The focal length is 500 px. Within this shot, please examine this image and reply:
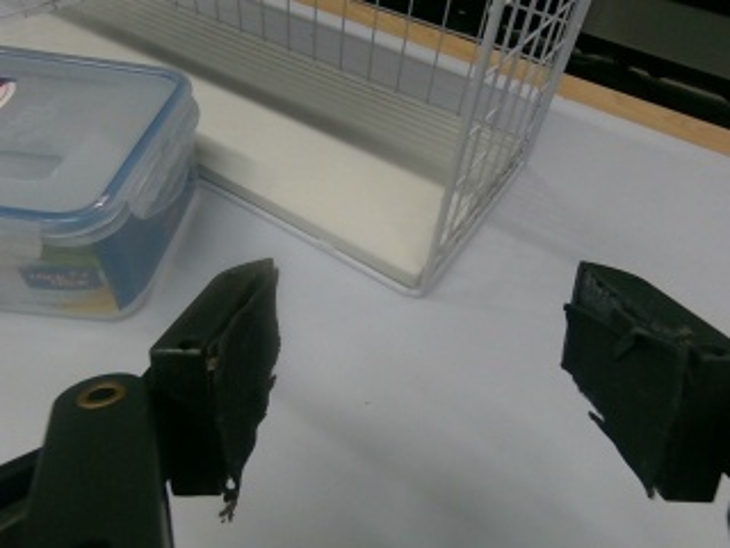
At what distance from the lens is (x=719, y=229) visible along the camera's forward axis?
307 mm

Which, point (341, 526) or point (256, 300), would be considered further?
point (341, 526)

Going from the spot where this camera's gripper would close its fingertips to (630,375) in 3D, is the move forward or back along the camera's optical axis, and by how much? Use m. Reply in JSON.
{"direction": "back", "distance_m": 0.033}

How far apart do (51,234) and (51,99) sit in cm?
8.4

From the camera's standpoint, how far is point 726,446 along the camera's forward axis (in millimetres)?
71

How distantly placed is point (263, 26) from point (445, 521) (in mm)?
395

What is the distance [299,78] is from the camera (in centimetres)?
37.0

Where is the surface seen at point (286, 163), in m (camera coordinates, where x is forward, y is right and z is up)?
(0.301, -0.047, 0.067)

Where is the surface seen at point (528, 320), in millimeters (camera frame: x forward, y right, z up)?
(248, 82, -23)

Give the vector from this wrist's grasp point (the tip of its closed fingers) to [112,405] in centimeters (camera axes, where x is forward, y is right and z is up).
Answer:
(-4.7, -4.4, -1.1)

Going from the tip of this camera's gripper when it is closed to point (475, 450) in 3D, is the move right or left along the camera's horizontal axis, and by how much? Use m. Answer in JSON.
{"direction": "right", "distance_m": 0.035}

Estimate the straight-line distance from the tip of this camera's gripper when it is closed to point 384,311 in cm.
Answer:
13.5

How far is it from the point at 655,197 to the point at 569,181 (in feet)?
0.19

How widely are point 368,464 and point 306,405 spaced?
0.04 metres

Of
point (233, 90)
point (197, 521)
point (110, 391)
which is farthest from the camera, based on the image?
point (233, 90)

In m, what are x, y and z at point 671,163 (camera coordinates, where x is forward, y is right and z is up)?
(0.352, 0.222, 0.080)

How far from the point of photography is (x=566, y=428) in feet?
0.69

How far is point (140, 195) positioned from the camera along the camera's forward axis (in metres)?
0.20

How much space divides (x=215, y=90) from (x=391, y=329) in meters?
0.22

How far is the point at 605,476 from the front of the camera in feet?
0.66

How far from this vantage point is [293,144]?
0.31 meters

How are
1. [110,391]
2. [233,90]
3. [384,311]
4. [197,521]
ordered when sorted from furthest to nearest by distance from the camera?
[233,90]
[384,311]
[197,521]
[110,391]

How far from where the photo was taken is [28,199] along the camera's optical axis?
18.5 cm

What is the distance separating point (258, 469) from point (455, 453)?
78mm

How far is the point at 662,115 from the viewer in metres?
0.41

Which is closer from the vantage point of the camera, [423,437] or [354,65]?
[423,437]

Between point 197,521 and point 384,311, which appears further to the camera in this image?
point 384,311
